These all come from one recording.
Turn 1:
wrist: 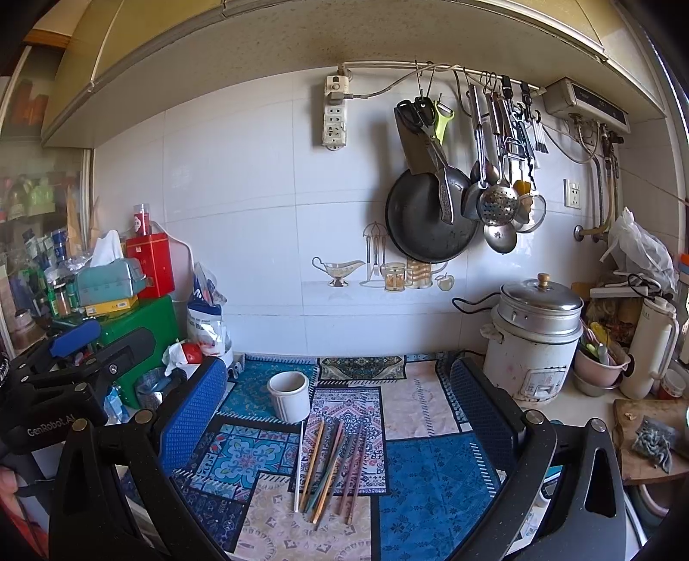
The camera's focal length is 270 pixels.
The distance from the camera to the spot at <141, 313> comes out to 58 centimetres.
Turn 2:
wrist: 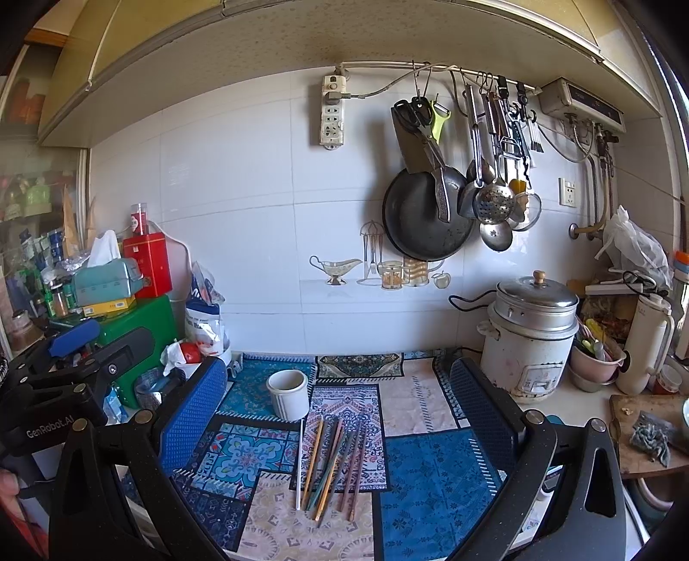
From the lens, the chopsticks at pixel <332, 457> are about 44 centimetres away.
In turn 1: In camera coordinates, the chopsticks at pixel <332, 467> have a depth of 42 centimetres.
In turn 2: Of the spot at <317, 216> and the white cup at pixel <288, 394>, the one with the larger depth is the spot at <317, 216>.
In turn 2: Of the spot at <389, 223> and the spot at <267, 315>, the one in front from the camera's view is the spot at <389, 223>.
